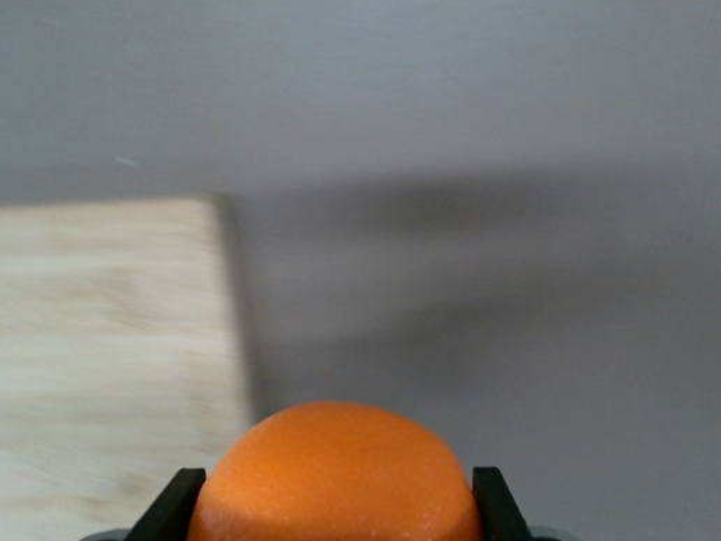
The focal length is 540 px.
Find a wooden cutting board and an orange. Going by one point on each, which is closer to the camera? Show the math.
Wooden cutting board: at (84, 366), depth ≈ 30.9 cm
Orange: at (336, 506), depth ≈ 11.4 cm
Compare the depths: 11.4 < 30.9
Answer: orange
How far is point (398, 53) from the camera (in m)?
0.258
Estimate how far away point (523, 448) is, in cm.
32.0
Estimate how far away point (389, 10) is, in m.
0.253
